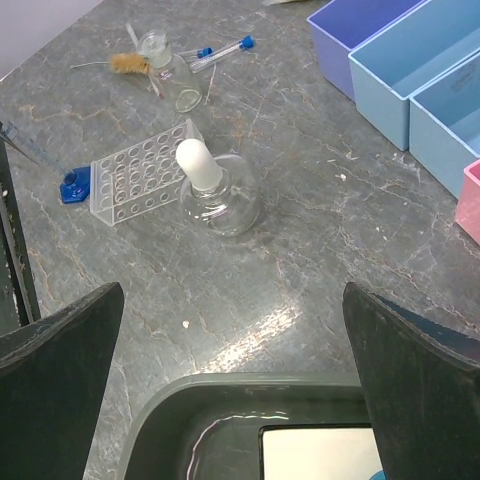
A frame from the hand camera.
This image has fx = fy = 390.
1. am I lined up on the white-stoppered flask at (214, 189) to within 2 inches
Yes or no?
no
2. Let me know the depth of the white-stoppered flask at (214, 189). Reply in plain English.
Estimated at 13.7 inches.
